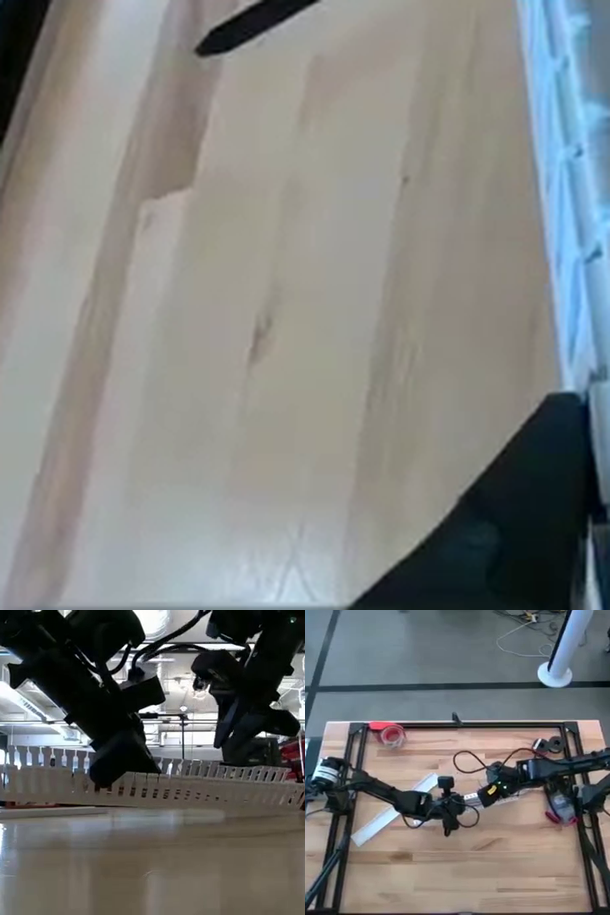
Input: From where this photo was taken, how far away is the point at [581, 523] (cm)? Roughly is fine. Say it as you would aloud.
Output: Seven centimetres
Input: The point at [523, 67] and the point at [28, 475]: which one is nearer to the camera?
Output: The point at [523, 67]
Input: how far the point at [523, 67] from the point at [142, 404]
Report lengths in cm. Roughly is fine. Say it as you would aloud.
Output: Sixteen centimetres
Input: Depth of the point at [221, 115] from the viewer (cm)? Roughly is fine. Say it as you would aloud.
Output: Thirty-two centimetres
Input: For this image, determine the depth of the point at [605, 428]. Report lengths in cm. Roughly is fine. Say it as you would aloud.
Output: Nine centimetres
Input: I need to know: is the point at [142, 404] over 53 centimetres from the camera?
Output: No
